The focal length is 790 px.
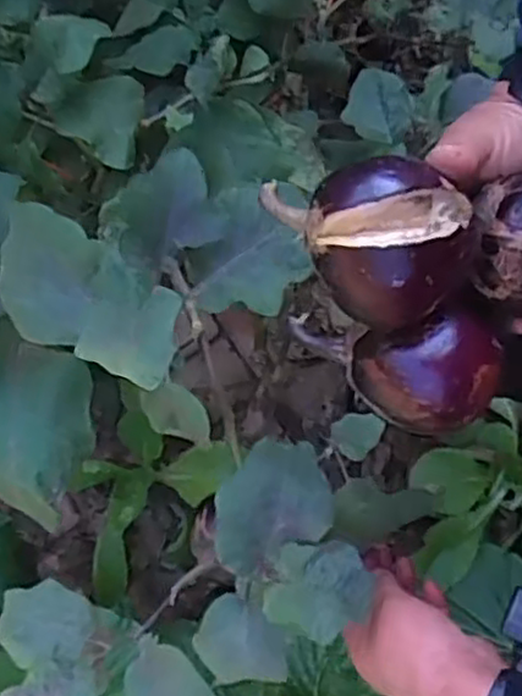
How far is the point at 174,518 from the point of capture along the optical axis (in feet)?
4.238

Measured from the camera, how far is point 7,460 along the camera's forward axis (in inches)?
24.50

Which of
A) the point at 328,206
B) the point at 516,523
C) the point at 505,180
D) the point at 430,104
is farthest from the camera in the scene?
the point at 516,523

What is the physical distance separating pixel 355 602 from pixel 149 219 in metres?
0.261

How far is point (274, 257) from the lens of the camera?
0.523m

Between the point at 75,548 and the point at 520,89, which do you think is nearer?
the point at 520,89

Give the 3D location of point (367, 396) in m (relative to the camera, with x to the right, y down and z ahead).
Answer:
(0.054, 0.024, 0.401)

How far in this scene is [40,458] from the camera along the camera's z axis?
629 mm

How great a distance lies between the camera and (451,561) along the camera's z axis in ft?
4.023

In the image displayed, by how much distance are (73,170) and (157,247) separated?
40.3 cm

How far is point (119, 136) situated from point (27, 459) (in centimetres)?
29.5

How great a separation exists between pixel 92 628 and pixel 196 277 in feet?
1.065

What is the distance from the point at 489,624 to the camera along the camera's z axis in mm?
1208

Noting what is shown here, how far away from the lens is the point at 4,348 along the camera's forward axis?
61.7 cm

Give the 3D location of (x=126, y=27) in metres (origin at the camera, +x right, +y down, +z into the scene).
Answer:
(-0.153, -0.365, 0.878)

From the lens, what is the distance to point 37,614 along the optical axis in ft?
2.143

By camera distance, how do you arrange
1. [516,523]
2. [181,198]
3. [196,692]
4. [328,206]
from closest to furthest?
[328,206] → [181,198] → [196,692] → [516,523]

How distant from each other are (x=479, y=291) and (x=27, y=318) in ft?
1.013

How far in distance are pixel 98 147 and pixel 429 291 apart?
1.437ft

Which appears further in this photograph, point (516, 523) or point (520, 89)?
point (516, 523)

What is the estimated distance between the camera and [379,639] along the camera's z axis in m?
0.496

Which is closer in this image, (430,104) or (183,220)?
(183,220)

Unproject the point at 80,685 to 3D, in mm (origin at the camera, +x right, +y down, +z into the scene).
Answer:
(-143, 266, 633)
